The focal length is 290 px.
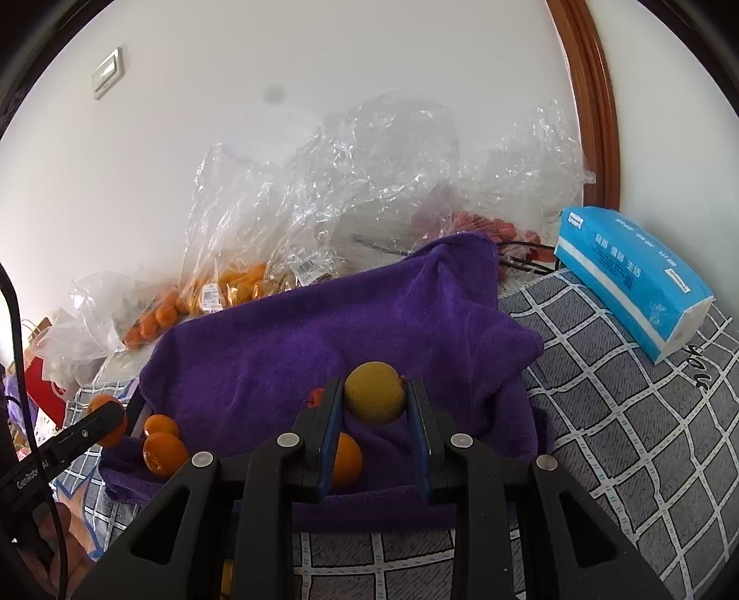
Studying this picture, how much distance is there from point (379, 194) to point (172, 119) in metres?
0.37

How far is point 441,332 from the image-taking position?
0.22 m

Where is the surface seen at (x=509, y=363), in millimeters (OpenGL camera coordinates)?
(72, -26, -140)

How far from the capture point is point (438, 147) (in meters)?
0.21

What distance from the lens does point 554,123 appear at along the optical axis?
0.807 ft

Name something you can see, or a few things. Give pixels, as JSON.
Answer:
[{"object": "tissue pack", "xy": [633, 276]}]

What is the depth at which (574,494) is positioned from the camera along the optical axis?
5.0cm

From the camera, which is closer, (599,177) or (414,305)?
(414,305)

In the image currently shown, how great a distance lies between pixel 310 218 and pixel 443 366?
0.673 feet

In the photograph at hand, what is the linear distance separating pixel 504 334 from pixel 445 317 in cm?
7.0

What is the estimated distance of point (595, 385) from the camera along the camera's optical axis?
0.14 meters

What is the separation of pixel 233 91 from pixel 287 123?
0.11 m

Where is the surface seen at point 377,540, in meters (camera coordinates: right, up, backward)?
(0.001, -0.120, -0.116)

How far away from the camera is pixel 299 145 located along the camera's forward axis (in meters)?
0.34

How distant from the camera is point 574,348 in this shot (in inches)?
6.80

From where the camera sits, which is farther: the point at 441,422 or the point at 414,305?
the point at 414,305

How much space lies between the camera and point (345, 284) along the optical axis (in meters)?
0.27

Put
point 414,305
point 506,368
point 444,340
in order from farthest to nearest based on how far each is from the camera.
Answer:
1. point 414,305
2. point 444,340
3. point 506,368
